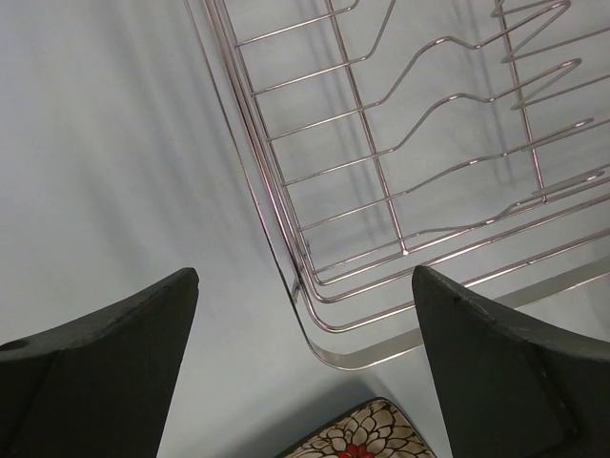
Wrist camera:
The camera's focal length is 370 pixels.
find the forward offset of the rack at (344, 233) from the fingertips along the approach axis Approximately 8.9cm
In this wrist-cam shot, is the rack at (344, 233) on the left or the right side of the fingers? Right
